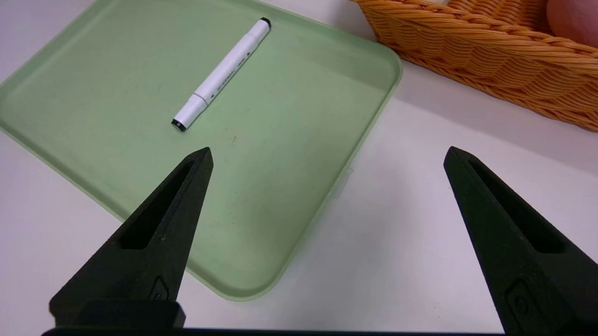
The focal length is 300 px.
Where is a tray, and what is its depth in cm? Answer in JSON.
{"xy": [93, 116], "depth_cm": 31.5}
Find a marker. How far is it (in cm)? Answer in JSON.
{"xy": [219, 77], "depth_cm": 29.8}
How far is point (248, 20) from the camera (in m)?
0.344
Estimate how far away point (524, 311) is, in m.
0.070
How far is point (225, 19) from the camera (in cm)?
34.9
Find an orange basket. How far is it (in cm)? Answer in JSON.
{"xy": [490, 60], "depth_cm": 23.3}
